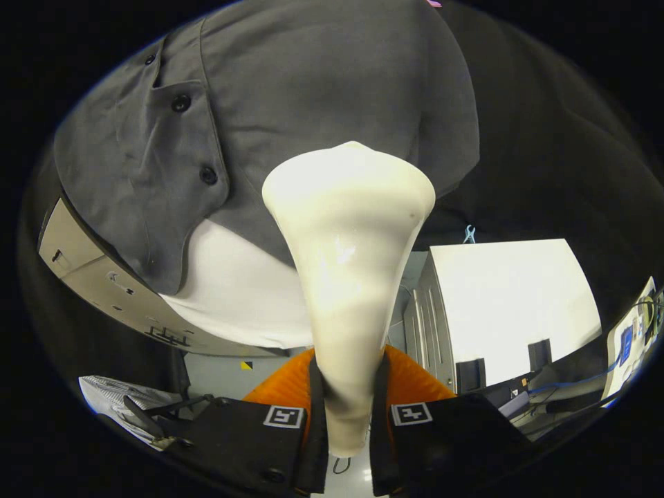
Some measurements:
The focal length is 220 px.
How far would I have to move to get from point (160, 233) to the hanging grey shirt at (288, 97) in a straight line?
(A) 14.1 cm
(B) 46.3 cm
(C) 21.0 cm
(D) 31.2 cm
C
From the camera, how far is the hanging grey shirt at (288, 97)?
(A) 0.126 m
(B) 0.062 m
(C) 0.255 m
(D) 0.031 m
A
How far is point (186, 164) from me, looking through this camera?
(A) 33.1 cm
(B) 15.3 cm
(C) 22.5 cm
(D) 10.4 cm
B
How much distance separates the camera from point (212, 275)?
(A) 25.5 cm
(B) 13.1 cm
A
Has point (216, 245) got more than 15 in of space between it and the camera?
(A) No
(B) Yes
A
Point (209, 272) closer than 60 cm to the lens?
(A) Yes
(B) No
A
